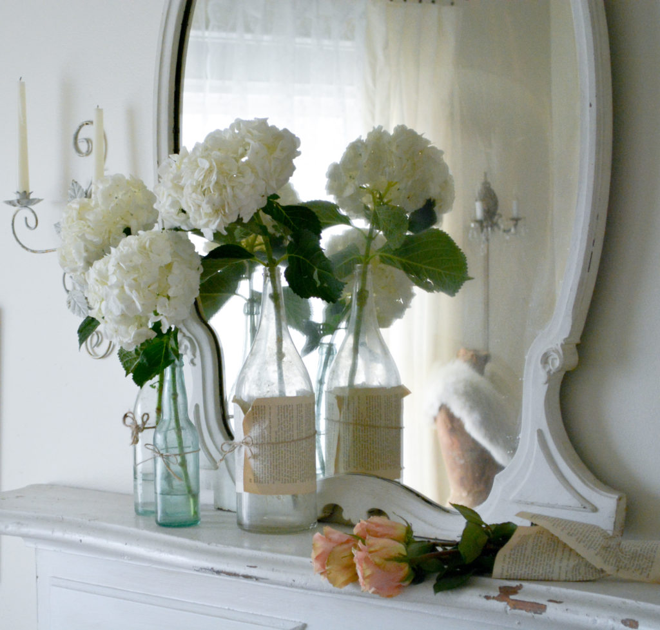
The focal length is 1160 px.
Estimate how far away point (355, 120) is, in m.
1.361
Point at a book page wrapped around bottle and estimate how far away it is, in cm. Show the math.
Position in the image: (278, 445)
Edges: (272, 493), (281, 397)
Apparent size = √((281 - 272)² + (493 - 397)²) = 96 px
Actual size ≈ 11.1 cm
Distance = focal length · actual size / apparent size = 1160 · 11.1 / 96 = 134.1 cm
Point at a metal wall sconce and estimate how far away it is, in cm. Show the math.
Position in the image: (32, 223)
Edges: (76, 128), (93, 358)
Apparent size = √((93 - 76)² + (358 - 128)²) = 231 px
Actual size ≈ 33.3 cm
Distance = focal length · actual size / apparent size = 1160 · 33.3 / 231 = 167.2 cm
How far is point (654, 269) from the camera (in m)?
1.215
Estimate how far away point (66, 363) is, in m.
1.709
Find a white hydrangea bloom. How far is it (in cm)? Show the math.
Position in the image: (225, 176)
Edges: (161, 213), (294, 137)
Apparent size = √((294 - 161)² + (213 - 137)²) = 153 px
Actual size ≈ 16.7 cm
Distance = focal length · actual size / apparent size = 1160 · 16.7 / 153 = 126.6 cm
